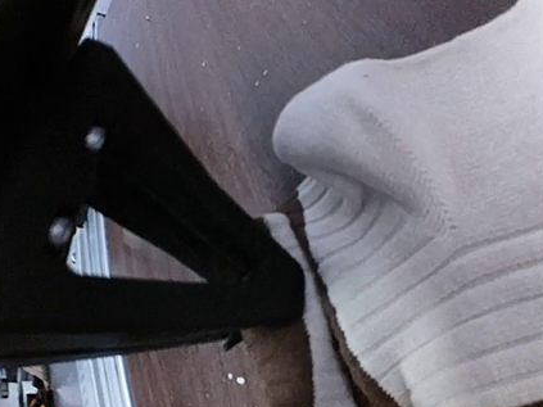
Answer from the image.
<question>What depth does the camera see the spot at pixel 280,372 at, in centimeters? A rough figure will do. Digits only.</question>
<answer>11</answer>
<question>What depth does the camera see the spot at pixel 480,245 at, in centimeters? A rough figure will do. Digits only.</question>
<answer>8</answer>
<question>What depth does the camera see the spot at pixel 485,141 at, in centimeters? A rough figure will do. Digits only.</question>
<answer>8</answer>
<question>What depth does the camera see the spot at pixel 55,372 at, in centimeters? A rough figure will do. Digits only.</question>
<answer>46</answer>
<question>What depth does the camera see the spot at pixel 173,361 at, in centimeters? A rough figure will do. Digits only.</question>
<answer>19</answer>
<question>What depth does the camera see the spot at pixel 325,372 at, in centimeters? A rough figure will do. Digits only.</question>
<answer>10</answer>
